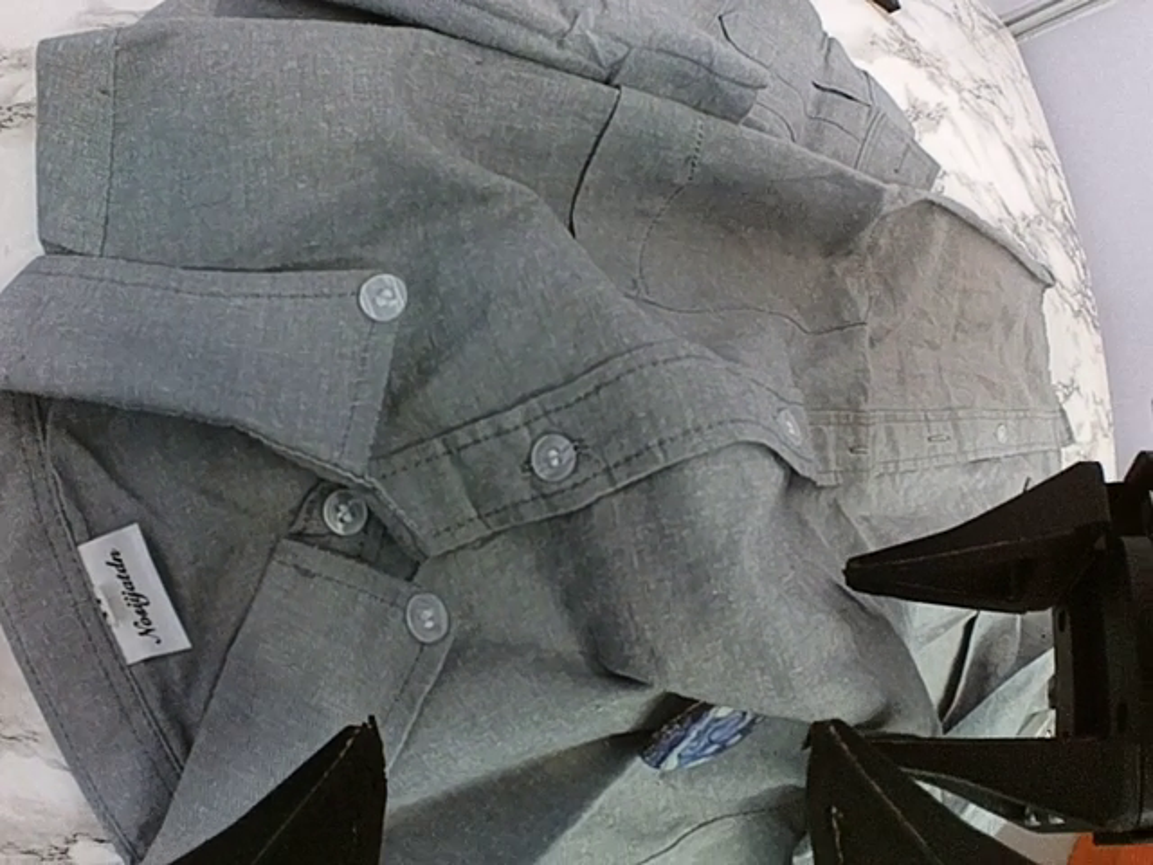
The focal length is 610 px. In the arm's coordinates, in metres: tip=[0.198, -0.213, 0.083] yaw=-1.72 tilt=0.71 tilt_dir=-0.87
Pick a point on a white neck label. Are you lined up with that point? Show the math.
White neck label: at (134, 602)
Where the gripper would land, going straight down: (470, 667)
Offset right in the picture ≈ -0.088 m
Offset up in the picture ≈ 0.017 m
Picture right, in the arm's axes = (cos(yaw), sin(yaw)) = (cos(-1.72), sin(-1.72)) = (-0.149, -0.989)
Picture up, in the arm's axes = (-sin(yaw), cos(yaw)) = (0.989, -0.149)
Move = offset right × picture right + offset up × picture up = -0.088 × (-0.149, -0.989) + 0.017 × (0.989, -0.149) = (0.030, 0.084) m
Goal = tip + move = (0.198, -0.213) + (0.030, 0.084) = (0.228, -0.129) m
Length of the move = √(0.030² + 0.084²) = 0.089 m
Lined up (within 0.02 m)? 0.089 ≥ 0.02, so no
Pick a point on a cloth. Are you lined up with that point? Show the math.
Cloth: at (501, 350)
Where the gripper would land, going straight down: (470, 667)
Offset right in the picture ≈ 0.006 m
Offset up in the picture ≈ 0.082 m
Picture right, in the arm's axes = (cos(yaw), sin(yaw)) = (cos(-1.72), sin(-1.72)) = (-0.149, -0.989)
Picture up, in the arm's axes = (-sin(yaw), cos(yaw)) = (0.989, -0.149)
Move = offset right × picture right + offset up × picture up = 0.006 × (-0.149, -0.989) + 0.082 × (0.989, -0.149) = (0.080, -0.018) m
Goal = tip + move = (0.198, -0.213) + (0.080, -0.018) = (0.278, -0.231) m
Length of the move = √(0.080² + (-0.018)²) = 0.082 m
Lined up (within 0.02 m)? 0.082 ≥ 0.02, so no
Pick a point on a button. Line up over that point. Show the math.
Button: at (382, 296)
Where the gripper would land, going straight down: (470, 667)
Offset right in the picture ≈ -0.025 m
Offset up in the picture ≈ 0.092 m
Picture right, in the arm's axes = (cos(yaw), sin(yaw)) = (cos(-1.72), sin(-1.72)) = (-0.149, -0.989)
Picture up, in the arm's axes = (-sin(yaw), cos(yaw)) = (0.989, -0.149)
Move = offset right × picture right + offset up × picture up = -0.025 × (-0.149, -0.989) + 0.092 × (0.989, -0.149) = (0.095, 0.011) m
Goal = tip + move = (0.198, -0.213) + (0.095, 0.011) = (0.293, -0.202) m
Length of the move = √(0.095² + 0.011²) = 0.096 m
Already lined up (within 0.02 m)? 0.096 ≥ 0.02, so no
